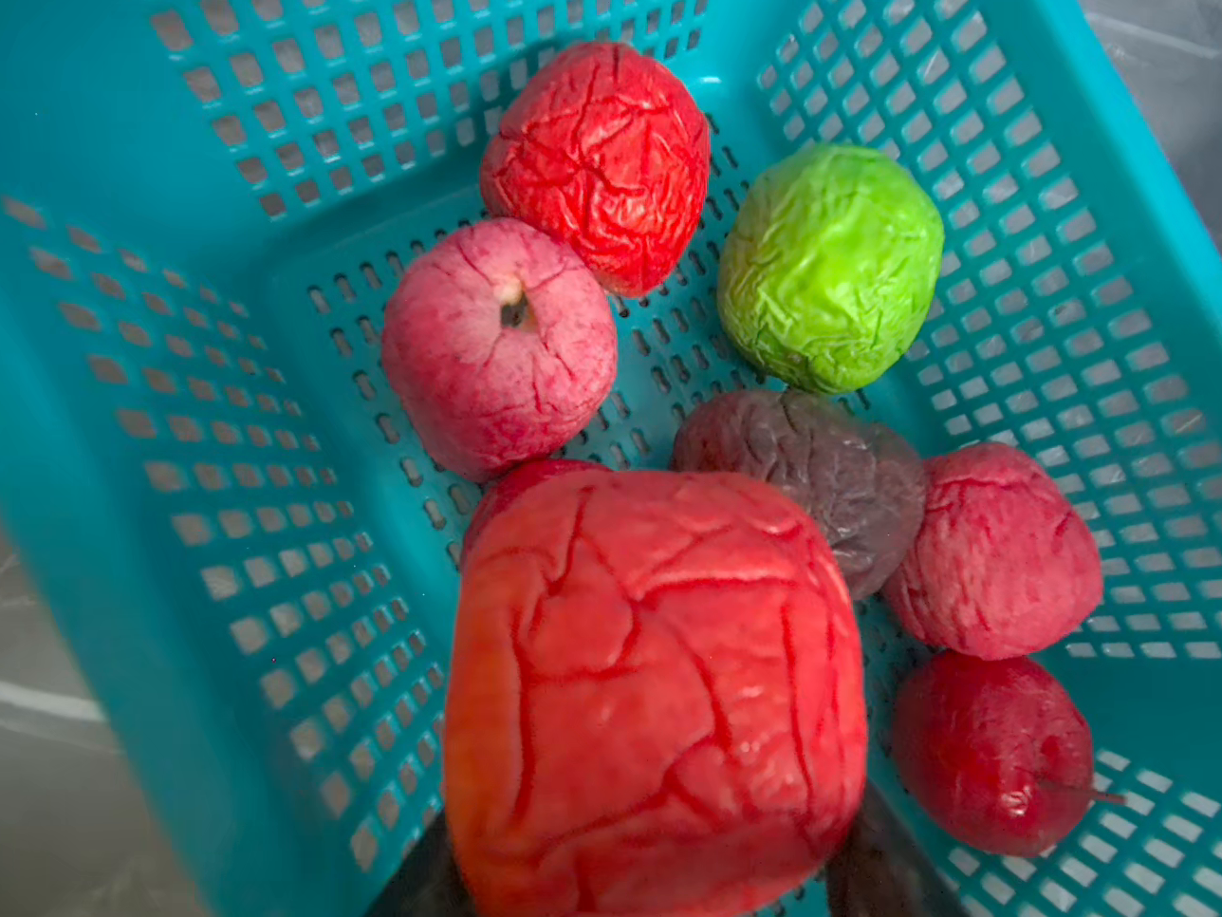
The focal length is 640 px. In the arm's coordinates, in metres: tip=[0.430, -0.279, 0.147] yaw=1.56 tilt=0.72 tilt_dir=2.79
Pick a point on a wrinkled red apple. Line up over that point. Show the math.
Wrinkled red apple: at (655, 708)
Spot straight below the gripper: (670, 799)
Error right in the picture ≈ -0.010 m
Error up in the picture ≈ 0.017 m
Picture right, in the arm's axes = (cos(yaw), sin(yaw)) = (cos(1.56), sin(1.56)) = (0.011, 1.000)
Picture up, in the arm's axes = (-sin(yaw), cos(yaw)) = (-1.000, 0.011)
Move = error right · picture right + error up · picture up = -0.010 · (0.011, 1.000) + 0.017 · (-1.000, 0.011) = (-0.017, -0.010) m
New position = tip + move = (0.430, -0.279) + (-0.017, -0.010) = (0.413, -0.289) m
Distance to move = √((-0.017)² + (-0.010)²) = 0.01972 m
Lined up before the move (within 0.02 m)? 0.01972 < 0.02, so yes
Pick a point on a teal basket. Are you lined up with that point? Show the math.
Teal basket: at (73, 472)
Spot straight below the gripper: (670, 799)
Error right in the picture ≈ -0.090 m
Error up in the picture ≈ 0.046 m
Picture right, in the arm's axes = (cos(yaw), sin(yaw)) = (cos(1.56), sin(1.56)) = (0.011, 1.000)
Picture up, in the arm's axes = (-sin(yaw), cos(yaw)) = (-1.000, 0.011)
Move = error right · picture right + error up · picture up = -0.090 · (0.011, 1.000) + 0.046 · (-1.000, 0.011) = (-0.047, -0.089) m
New position = tip + move = (0.430, -0.279) + (-0.047, -0.089) = (0.383, -0.368) m
Distance to move = √((-0.047)² + (-0.089)²) = 0.101 m
Lined up (within 0.02 m)? 0.101 ≥ 0.02, so no
